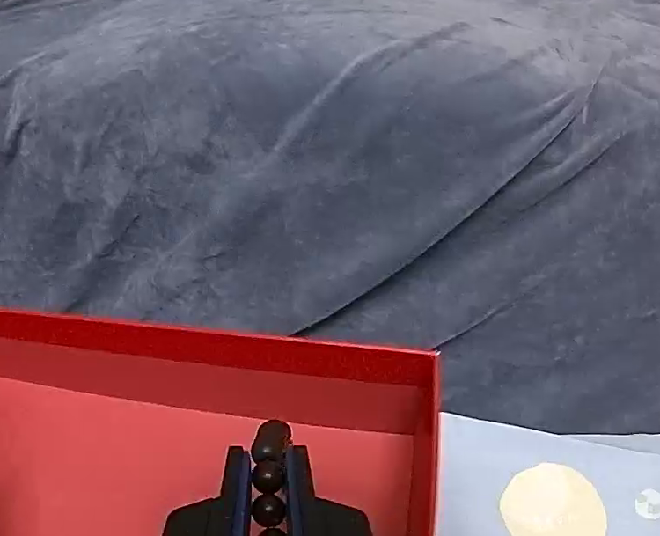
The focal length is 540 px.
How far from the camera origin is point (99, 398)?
0.717 feet

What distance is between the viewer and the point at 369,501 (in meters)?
0.185

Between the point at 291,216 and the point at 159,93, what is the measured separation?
0.210m

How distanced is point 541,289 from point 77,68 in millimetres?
623

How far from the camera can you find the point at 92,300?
0.713m

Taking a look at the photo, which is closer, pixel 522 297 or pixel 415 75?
pixel 415 75

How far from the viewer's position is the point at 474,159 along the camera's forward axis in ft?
1.878

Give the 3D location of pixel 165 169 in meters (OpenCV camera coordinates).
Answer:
(-0.192, -0.119, 0.613)

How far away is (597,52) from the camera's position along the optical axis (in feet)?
1.946

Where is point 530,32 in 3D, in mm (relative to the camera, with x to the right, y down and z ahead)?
(261, -304, 616)

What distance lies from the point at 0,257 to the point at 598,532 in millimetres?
815

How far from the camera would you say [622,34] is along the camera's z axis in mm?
629

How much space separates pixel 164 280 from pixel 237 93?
0.841 ft

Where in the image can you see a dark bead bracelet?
(270, 505)

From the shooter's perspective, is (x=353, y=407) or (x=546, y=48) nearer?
(x=353, y=407)

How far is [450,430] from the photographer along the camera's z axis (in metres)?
0.215

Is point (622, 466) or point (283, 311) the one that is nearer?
point (622, 466)

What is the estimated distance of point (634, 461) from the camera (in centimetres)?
20.0

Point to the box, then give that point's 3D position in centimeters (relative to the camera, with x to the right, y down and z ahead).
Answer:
[177,334], at (-5.4, 2.3, 18.7)
